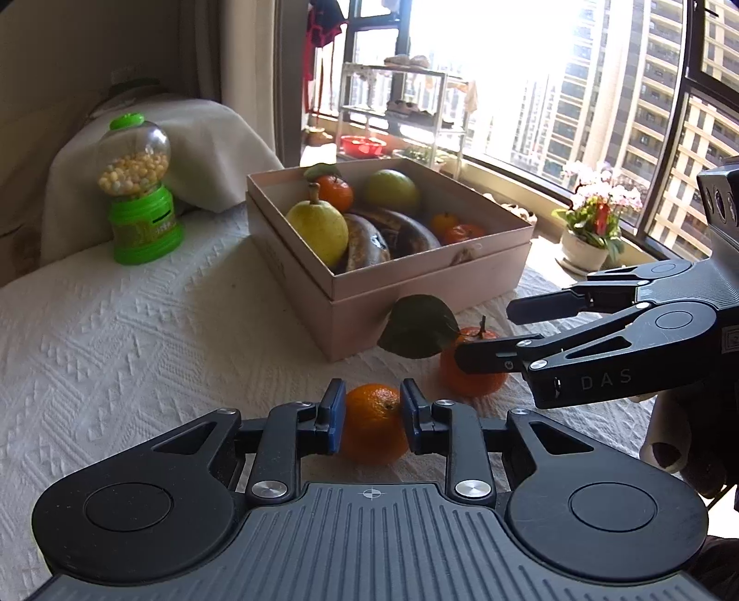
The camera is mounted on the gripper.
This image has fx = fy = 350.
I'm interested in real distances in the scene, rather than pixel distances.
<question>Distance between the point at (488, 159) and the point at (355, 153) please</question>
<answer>Looks like 97cm.</answer>
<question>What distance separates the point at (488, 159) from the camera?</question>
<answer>I'd say 199cm.</answer>
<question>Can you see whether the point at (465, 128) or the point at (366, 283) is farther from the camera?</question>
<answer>The point at (465, 128), it's more distant.</answer>
